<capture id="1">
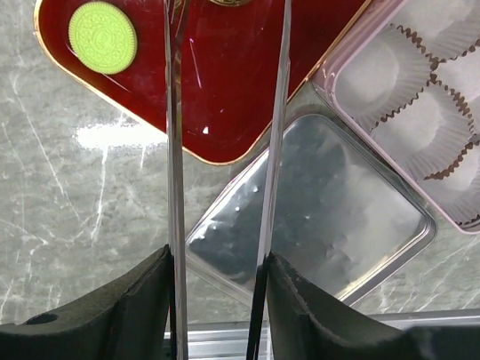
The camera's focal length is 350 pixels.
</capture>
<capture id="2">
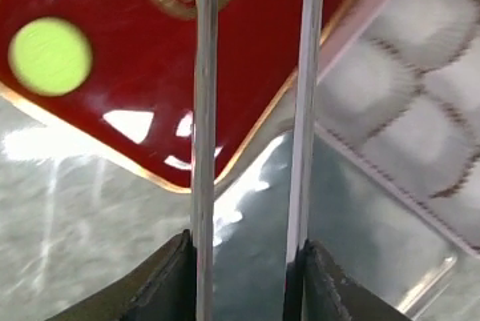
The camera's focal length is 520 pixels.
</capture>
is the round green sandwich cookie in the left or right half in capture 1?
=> Left
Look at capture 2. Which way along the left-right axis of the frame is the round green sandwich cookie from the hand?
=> Left
